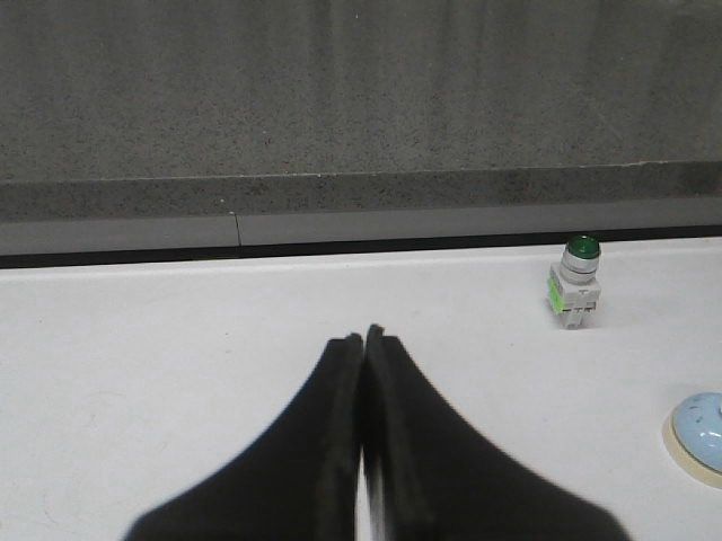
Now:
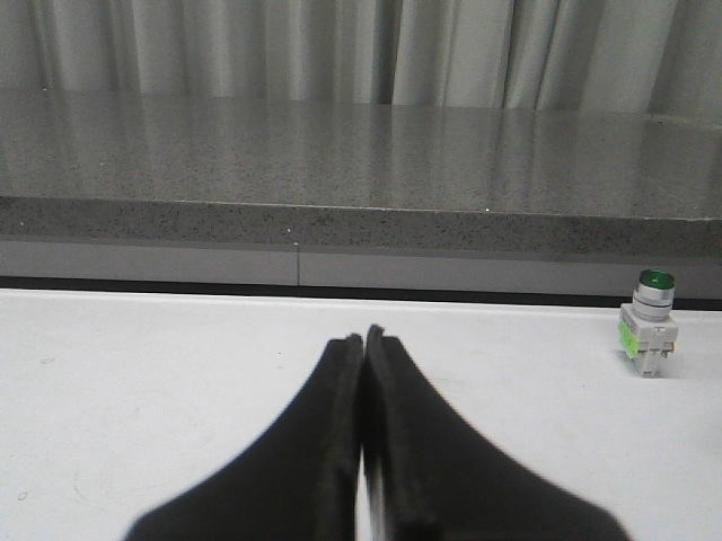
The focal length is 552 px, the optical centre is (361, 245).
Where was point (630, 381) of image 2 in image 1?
[554, 335]
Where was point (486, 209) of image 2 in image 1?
[425, 166]
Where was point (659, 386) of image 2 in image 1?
[581, 338]
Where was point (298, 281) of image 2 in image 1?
[239, 241]
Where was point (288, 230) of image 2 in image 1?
[221, 201]
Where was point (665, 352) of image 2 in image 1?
[587, 309]
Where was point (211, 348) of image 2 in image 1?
[157, 334]
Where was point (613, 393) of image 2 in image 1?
[538, 351]
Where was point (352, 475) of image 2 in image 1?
on the gripper
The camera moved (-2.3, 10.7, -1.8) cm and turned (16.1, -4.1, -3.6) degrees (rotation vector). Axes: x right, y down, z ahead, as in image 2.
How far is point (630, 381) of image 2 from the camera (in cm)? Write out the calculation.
In image 1: (554, 335)
Lens distortion: small
With the camera's turn undone = (554, 335) rotated by (-16.1, 4.1, 3.6) degrees = (609, 528)
Disparity in y = 528 - 381 = 147 px
Pixels from centre = 528 - 245 = 283 px
Depth = (focal length · move down - pixels from centre · move ahead) / disparity = (552 · 10.7 - 283 · (-1.8)) / 147 = (5906.4 - (-509.4)) / 147 = 6415.8 / 147 = 43.6 cm
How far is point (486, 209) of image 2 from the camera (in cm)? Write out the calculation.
In image 1: (425, 166)
Lens distortion: small
With the camera's turn undone = (425, 166) rotated by (-16.1, 4.1, 3.6) degrees = (466, 328)
Disparity in y = 328 - 209 = 119 px
Pixels from centre = 328 - 245 = 83 px
Depth = (focal length · move down - pixels from centre · move ahead) / disparity = (552 · 10.7 - 83 · (-1.8)) / 119 = (5906.4 - (-149.4)) / 119 = 6055.8 / 119 = 50.9 cm
